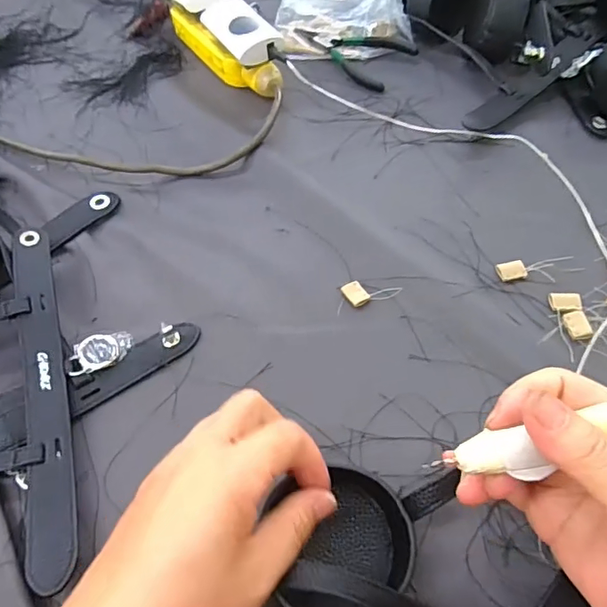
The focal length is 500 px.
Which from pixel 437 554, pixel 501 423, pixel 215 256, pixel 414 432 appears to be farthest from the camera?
pixel 215 256

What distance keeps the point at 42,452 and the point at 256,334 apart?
0.513 feet

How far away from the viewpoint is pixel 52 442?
317mm

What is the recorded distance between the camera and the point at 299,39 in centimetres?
58.0

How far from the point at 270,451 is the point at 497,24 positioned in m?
0.485

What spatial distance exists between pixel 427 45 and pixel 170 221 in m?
0.361

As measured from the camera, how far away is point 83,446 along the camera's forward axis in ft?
1.080

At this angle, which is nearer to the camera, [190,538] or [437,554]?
[190,538]

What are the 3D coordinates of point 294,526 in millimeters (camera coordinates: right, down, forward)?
(-4, 102, 230)

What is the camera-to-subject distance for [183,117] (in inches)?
21.09

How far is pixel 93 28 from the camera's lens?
2.116 feet

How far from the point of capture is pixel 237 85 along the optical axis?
546mm

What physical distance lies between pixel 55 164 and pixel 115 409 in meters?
0.294

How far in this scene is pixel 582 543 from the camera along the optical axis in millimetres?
222

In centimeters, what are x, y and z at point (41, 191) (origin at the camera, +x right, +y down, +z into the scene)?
(-24.4, -10.4, 46.7)

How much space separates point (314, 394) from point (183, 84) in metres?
0.401

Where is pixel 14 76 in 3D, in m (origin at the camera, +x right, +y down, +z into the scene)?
(-0.347, -0.273, 0.603)

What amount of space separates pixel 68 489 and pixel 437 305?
0.269 metres

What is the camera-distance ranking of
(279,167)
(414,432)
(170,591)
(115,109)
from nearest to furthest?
(170,591) < (414,432) < (279,167) < (115,109)

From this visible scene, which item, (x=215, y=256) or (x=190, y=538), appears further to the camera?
(x=215, y=256)

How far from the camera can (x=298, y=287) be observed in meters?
0.391

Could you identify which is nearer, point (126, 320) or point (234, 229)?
point (126, 320)

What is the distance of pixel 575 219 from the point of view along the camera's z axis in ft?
1.339
